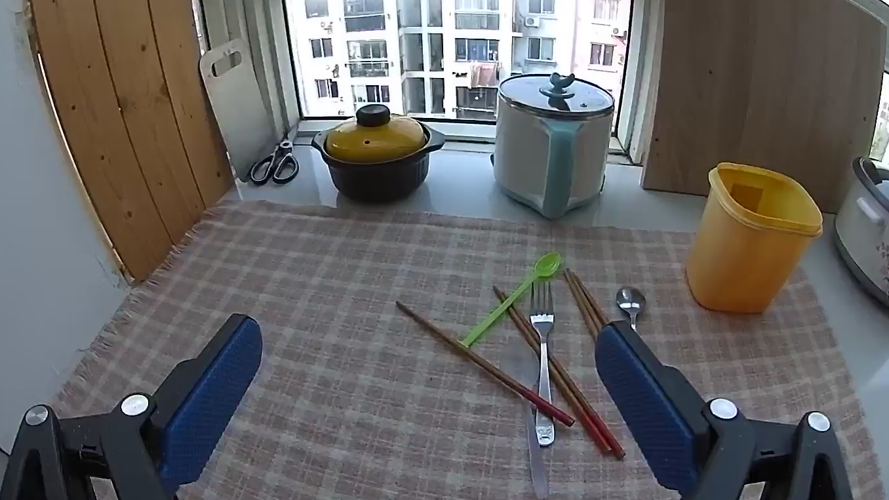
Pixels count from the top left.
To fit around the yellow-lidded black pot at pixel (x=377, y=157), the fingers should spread 155 millimetres.
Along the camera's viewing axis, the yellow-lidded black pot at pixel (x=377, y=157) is 536 millimetres out.
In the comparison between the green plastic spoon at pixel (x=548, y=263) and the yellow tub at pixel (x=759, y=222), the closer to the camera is the yellow tub.
